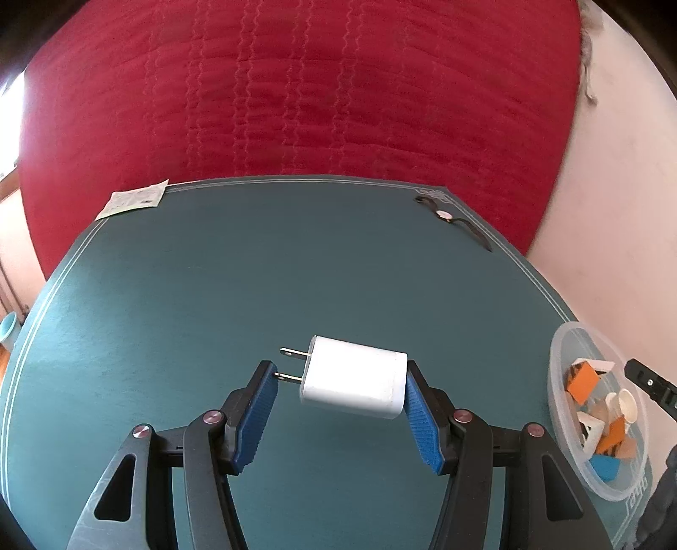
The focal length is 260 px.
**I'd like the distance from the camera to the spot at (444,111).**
~44.6 cm.

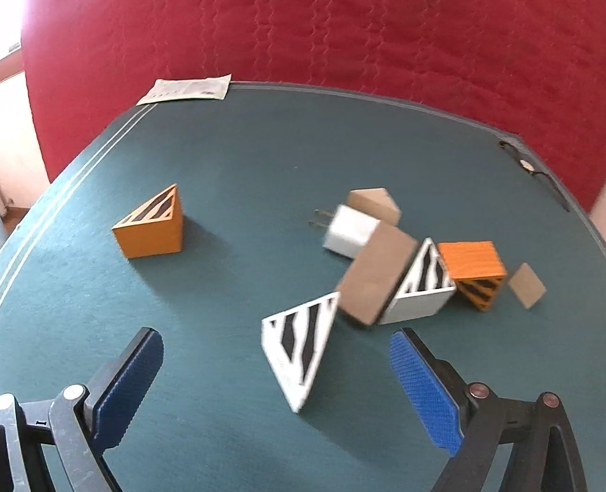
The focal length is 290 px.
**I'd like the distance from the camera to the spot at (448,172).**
~30.7 cm.

